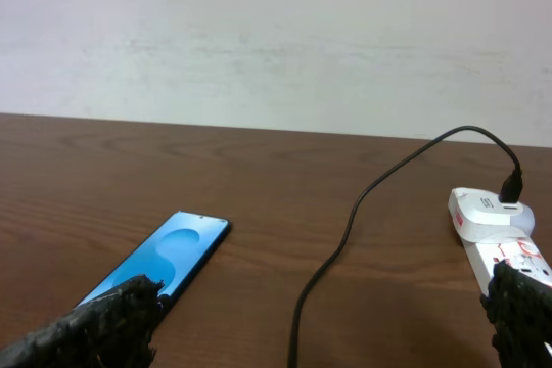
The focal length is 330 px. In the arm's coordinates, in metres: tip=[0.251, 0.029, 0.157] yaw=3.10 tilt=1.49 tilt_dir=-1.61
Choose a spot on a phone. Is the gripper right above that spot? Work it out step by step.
Phone: pixel (168, 259)
Where the gripper would land: below the picture
Error right in the picture ≈ -0.144 m
Error up in the picture ≈ 0.179 m
Picture right, in the arm's axes = (cos(yaw), sin(yaw)) = (cos(3.10), sin(3.10)) = (-0.999, 0.042)
Picture up, in the arm's axes = (-sin(yaw), cos(yaw)) = (-0.042, -0.999)
Move = error right × picture right + error up × picture up = -0.144 × (-0.999, 0.042) + 0.179 × (-0.042, -0.999) = (0.136, -0.185) m
Goal = tip + move = (0.251, 0.029) + (0.136, -0.185) = (0.387, -0.156) m
Distance to move = √(0.136² + (-0.185)²) = 0.230 m
Lined up (within 0.02 m)? 0.230 ≥ 0.02, so no
